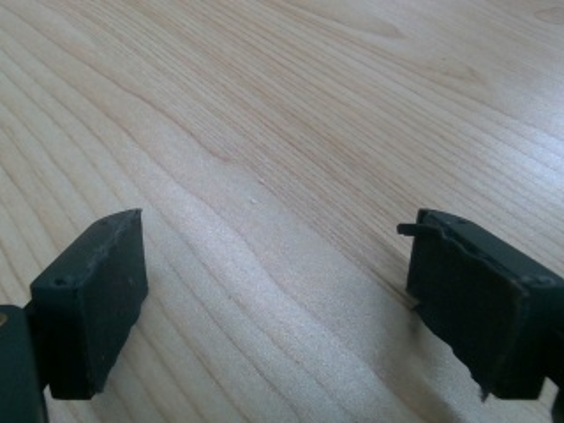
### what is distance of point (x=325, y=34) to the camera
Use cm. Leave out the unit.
16

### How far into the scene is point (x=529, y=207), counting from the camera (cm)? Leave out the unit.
12

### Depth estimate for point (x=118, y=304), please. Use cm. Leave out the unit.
7

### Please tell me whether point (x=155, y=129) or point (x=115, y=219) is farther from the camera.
point (x=155, y=129)

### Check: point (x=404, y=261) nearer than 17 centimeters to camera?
Yes.

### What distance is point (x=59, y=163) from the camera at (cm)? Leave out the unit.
12

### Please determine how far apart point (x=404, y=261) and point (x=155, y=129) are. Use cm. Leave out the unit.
9

